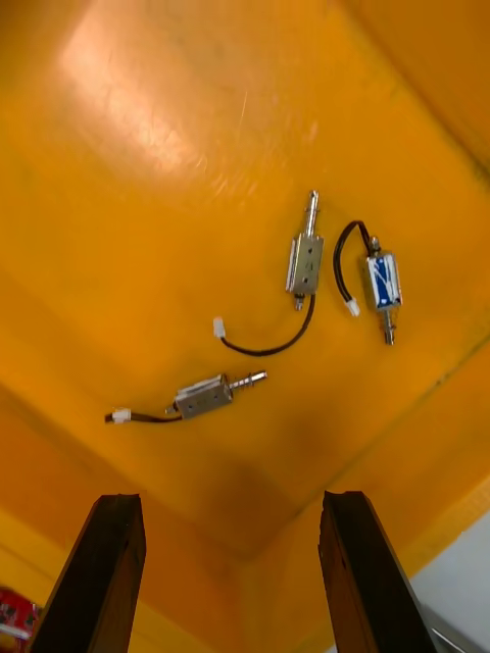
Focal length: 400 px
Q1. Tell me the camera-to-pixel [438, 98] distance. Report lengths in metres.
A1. 0.198 meters

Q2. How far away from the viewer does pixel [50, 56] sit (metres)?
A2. 0.191 meters

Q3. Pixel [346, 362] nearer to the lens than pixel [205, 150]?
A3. no

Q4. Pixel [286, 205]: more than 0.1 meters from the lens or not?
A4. yes

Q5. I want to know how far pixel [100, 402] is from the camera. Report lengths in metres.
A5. 0.233 meters

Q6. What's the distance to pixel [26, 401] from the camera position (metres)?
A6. 0.229 meters

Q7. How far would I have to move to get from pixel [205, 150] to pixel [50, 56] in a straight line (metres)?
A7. 0.085 meters

